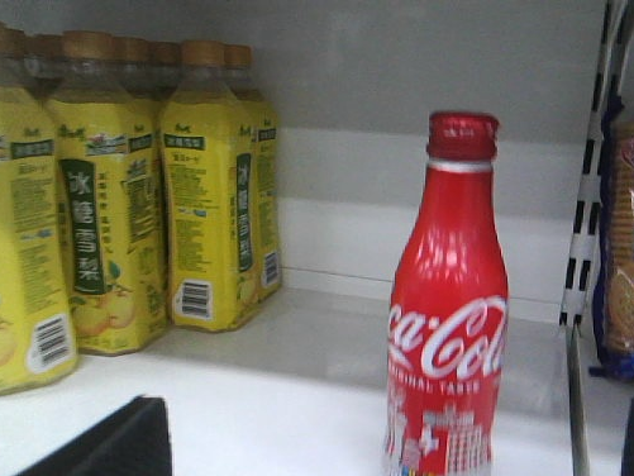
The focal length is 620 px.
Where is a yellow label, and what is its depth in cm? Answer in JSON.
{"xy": [34, 338], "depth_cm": 38.0}
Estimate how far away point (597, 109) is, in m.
0.496
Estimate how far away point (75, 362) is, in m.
0.415
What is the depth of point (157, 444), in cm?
11.3
